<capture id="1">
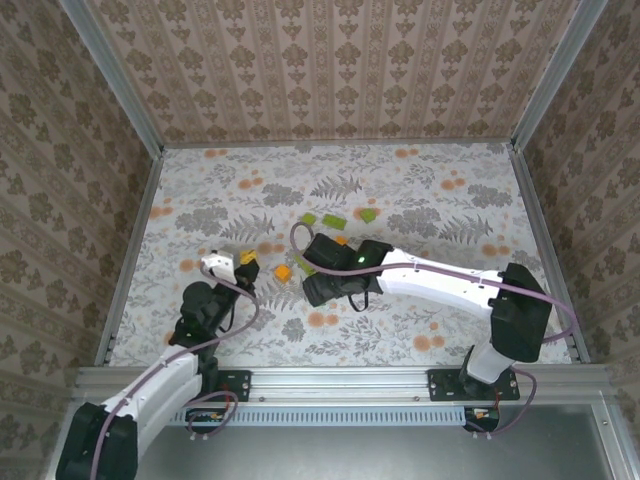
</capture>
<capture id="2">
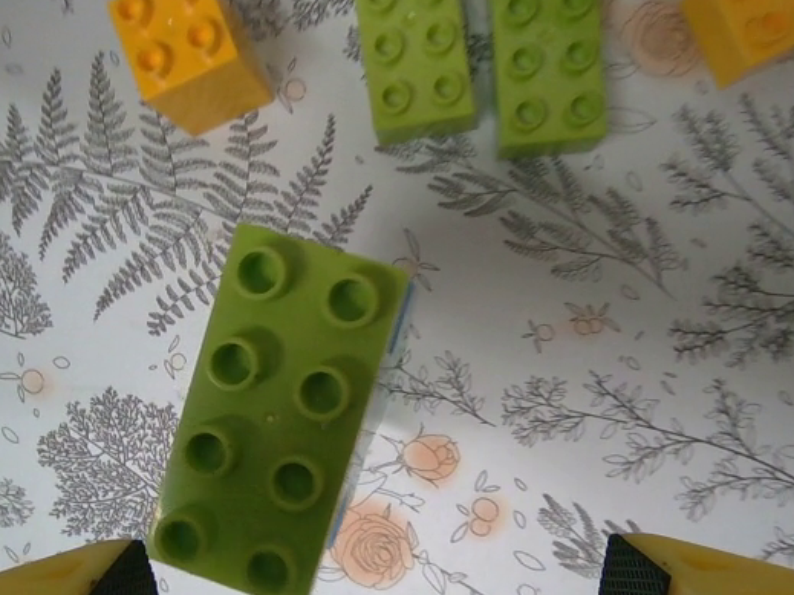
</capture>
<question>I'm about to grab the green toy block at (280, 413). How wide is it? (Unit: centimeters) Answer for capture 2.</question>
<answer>~3.1 centimeters</answer>
